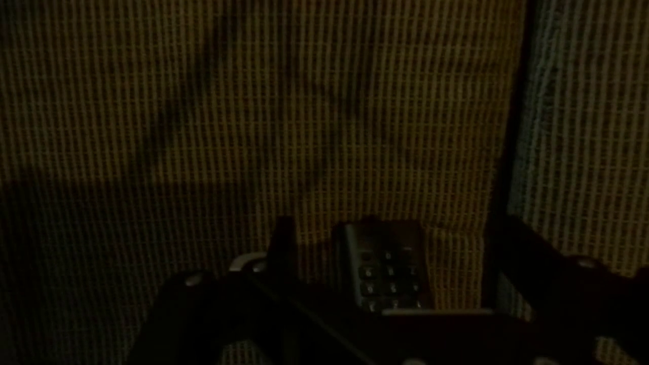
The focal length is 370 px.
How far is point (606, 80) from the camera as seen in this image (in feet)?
0.63

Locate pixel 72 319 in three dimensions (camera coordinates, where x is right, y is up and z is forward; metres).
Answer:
(-0.168, -0.089, 0.247)

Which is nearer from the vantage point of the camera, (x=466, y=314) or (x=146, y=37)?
(x=466, y=314)

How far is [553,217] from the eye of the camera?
21.5 centimetres

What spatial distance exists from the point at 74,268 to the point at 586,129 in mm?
315

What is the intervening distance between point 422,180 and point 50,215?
23.3 centimetres

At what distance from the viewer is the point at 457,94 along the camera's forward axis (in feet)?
0.71

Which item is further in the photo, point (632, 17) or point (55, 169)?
point (55, 169)

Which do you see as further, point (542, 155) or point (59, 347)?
point (59, 347)

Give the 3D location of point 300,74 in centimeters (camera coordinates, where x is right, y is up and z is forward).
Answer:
(-1.4, 6.2, 20.9)

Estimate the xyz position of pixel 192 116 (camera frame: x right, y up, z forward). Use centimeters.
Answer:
(-7.8, 4.0, 21.7)

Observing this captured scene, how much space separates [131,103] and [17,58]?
66mm

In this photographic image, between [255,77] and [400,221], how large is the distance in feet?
0.40

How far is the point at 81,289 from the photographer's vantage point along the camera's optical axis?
0.24m

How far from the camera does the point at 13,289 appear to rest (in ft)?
0.79

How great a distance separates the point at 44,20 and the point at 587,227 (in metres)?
0.32

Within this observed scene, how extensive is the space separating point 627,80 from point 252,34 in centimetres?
19.8

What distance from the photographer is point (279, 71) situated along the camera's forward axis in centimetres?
21.0

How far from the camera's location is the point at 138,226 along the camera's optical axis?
23.3 cm

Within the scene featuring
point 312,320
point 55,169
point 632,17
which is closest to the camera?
point 312,320

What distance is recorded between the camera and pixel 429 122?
21.8cm

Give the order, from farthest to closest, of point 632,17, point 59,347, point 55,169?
point 59,347, point 55,169, point 632,17

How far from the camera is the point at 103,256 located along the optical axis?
0.780ft
